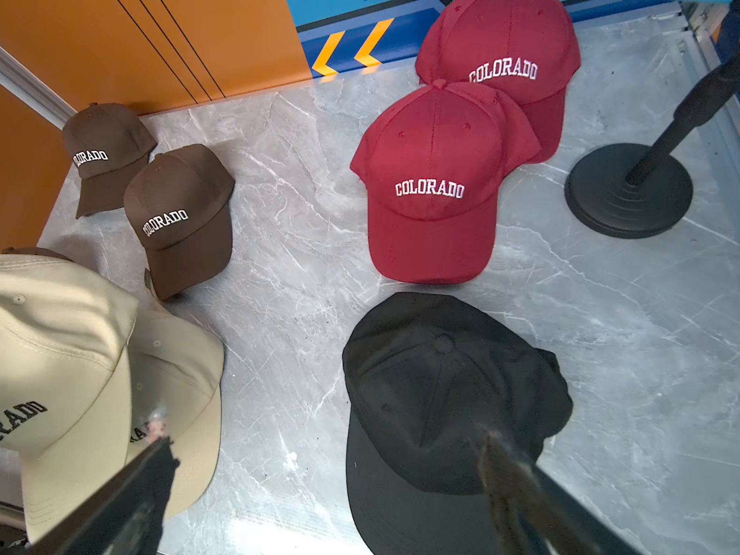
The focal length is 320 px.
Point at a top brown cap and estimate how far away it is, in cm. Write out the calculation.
Pixel: (110, 144)
Edge pixels: (104, 103), (121, 206)
Size in the image = √((121 − 104)² + (206 − 103)²) = 104 px
Real size ≈ 19.0 cm
Depth = focal length × real size ÷ size in the image = 320 × 19.0 ÷ 104 = 58.5 cm
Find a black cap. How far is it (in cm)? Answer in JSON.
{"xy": [446, 377], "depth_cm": 26.9}
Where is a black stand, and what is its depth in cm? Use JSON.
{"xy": [627, 192], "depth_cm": 35.6}
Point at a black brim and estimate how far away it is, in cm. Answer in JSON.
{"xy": [417, 527], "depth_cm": 30.7}
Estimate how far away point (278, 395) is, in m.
0.412
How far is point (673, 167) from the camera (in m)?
0.354
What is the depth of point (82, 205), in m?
0.622
